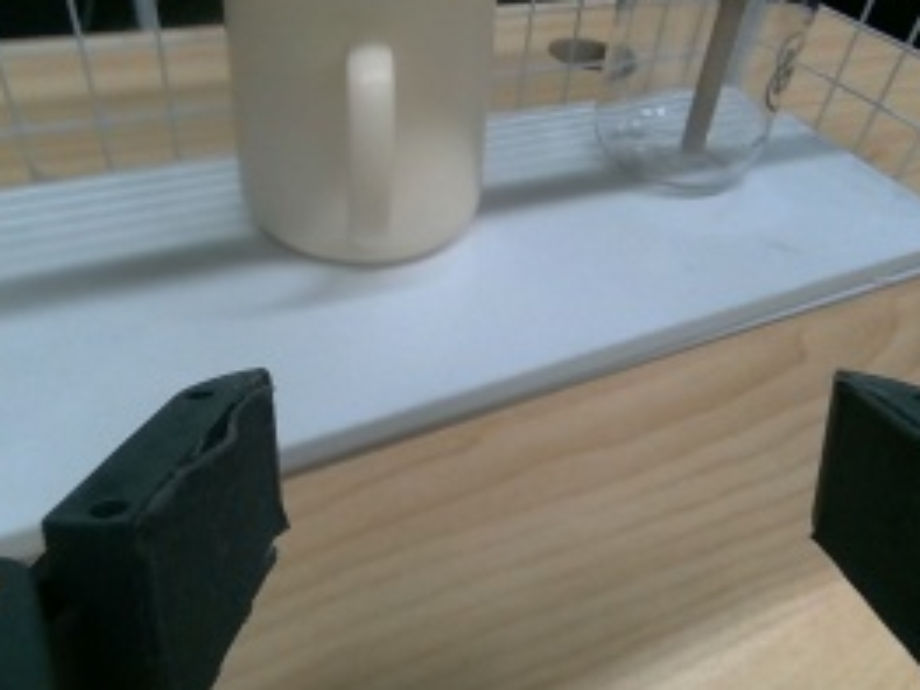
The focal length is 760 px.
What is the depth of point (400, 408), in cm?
21.3
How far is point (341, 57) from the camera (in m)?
0.204
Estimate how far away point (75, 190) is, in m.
0.270
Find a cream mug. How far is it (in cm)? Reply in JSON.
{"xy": [355, 26], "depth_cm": 19.9}
